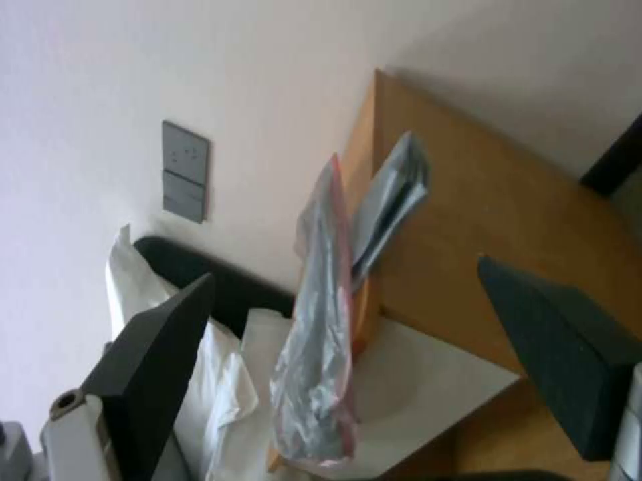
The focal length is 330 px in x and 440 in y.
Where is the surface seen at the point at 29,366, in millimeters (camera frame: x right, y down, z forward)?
(-1056, 338, 1162)

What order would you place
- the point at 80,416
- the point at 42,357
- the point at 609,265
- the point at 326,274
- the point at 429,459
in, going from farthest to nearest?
the point at 42,357, the point at 429,459, the point at 609,265, the point at 326,274, the point at 80,416

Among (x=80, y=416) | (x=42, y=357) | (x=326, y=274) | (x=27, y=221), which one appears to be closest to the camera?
(x=80, y=416)

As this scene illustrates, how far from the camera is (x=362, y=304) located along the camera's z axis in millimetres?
267

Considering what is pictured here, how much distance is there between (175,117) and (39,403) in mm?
1356

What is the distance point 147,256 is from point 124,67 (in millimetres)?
338

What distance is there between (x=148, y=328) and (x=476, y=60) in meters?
0.524

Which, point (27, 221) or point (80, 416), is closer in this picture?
point (80, 416)

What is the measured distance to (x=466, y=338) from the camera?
0.287 metres

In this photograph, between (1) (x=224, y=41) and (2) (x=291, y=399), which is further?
(1) (x=224, y=41)

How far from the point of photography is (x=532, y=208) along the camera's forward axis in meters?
0.452

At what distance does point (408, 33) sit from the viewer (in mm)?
472

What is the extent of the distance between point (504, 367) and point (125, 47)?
2.114ft

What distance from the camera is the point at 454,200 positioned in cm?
38.7

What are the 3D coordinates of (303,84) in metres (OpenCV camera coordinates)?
(-0.031, -0.193, 0.534)

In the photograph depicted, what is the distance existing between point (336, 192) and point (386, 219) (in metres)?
0.072

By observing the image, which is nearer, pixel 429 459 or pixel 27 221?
pixel 429 459

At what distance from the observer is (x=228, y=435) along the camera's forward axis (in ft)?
2.046

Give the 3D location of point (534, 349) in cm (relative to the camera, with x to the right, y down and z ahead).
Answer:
(6.2, 2.4, 9.5)

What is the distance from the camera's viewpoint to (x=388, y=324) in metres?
0.279

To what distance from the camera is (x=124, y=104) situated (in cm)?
60.1

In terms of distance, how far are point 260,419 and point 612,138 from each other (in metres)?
0.712

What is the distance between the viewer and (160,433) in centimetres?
8.4
